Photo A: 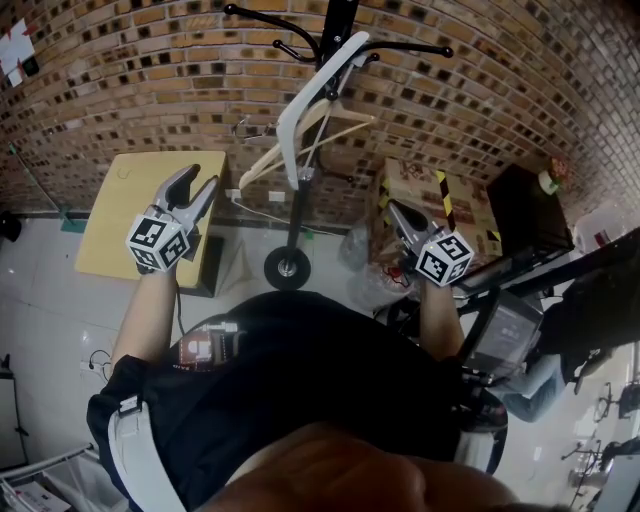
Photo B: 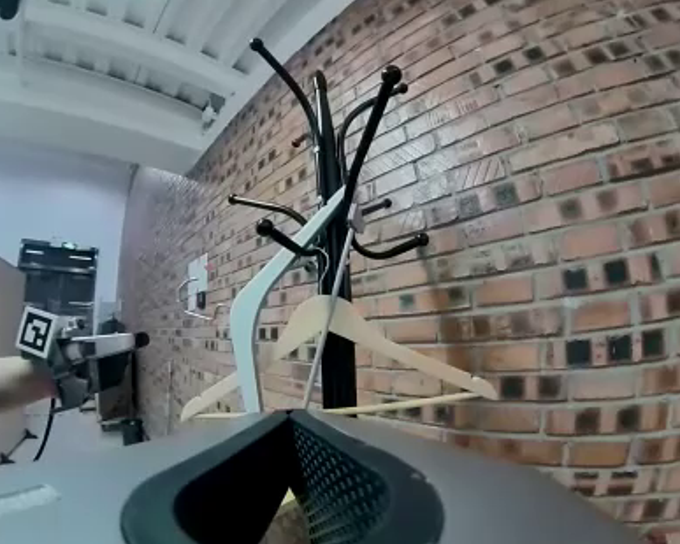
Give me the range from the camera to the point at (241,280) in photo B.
about 1086 millimeters

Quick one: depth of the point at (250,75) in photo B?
about 1352 millimeters

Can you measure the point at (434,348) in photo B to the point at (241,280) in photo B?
about 829 millimeters

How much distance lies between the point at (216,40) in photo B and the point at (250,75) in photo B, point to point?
about 317 millimeters

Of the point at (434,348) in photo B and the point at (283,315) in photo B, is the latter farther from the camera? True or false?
true

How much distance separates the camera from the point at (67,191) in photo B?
about 3000 millimeters

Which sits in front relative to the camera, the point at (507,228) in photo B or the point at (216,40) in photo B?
the point at (507,228) in photo B

